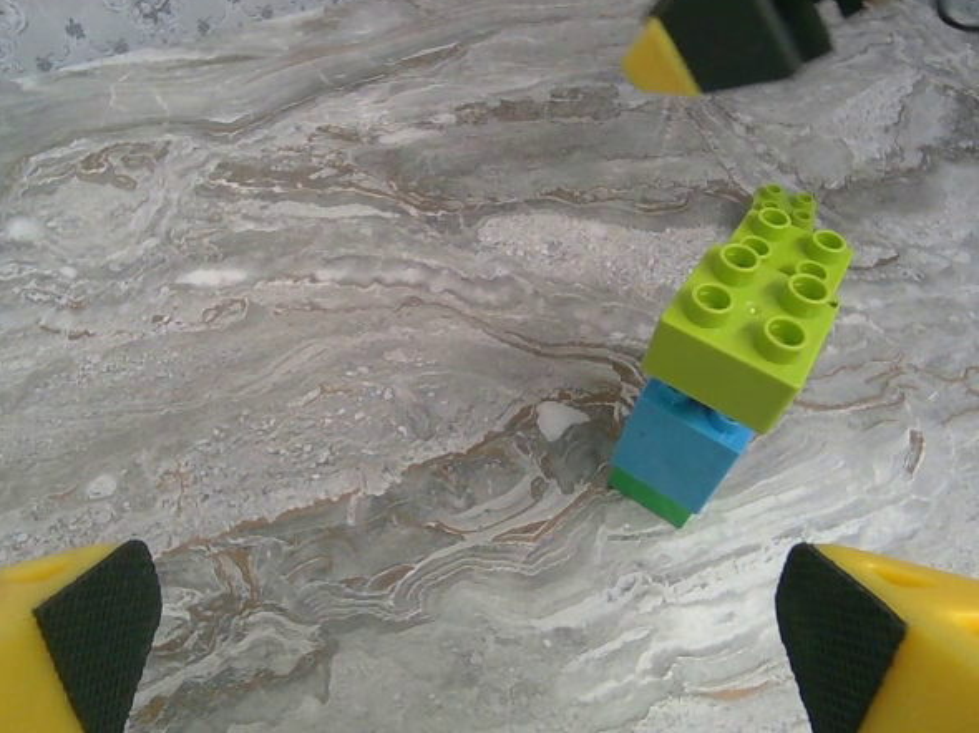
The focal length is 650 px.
Gripper stays still; the blue block near 677,446 moves. Left or right in the image to align?

left

If the gripper heads right from where it is now, is it moving toward the yellow-green brick near 737,342?

yes

Would a 3 cm advance of the gripper leave its fingertips short of the spot where they're even with the yellow-green brick near 737,342?

yes

